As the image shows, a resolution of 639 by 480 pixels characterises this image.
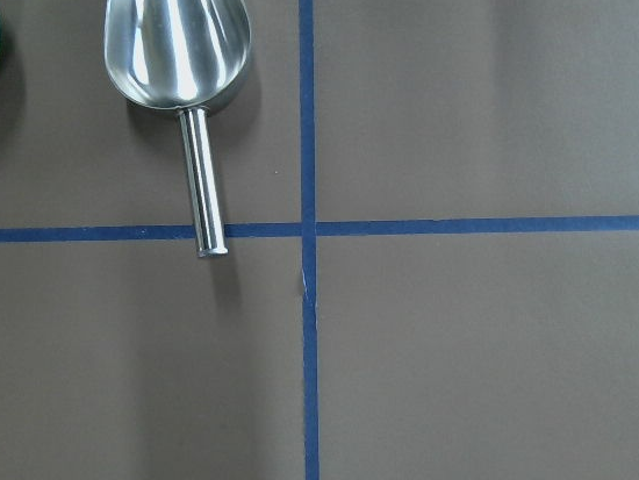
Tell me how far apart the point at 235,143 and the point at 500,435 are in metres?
0.276

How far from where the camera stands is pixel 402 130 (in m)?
0.382

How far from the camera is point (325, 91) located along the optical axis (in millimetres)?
383

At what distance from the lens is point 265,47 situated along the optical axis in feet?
1.261

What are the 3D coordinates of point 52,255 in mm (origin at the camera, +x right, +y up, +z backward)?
(-192, -11, -382)

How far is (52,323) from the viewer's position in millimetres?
381

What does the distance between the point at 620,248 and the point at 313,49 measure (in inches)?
10.08

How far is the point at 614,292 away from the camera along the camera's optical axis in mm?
377

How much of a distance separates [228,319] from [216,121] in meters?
0.141

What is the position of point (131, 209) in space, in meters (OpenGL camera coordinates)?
(-0.135, 0.022, -0.383)

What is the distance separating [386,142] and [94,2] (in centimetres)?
23.4

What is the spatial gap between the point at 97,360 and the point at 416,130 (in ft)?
0.920

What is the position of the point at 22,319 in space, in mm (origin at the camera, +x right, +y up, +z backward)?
(-214, -57, -381)

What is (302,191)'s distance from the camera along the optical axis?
1.251 feet

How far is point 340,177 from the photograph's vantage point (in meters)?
0.381

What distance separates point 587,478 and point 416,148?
0.257m

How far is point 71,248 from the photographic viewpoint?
0.382 meters

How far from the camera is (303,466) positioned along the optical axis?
0.376 m
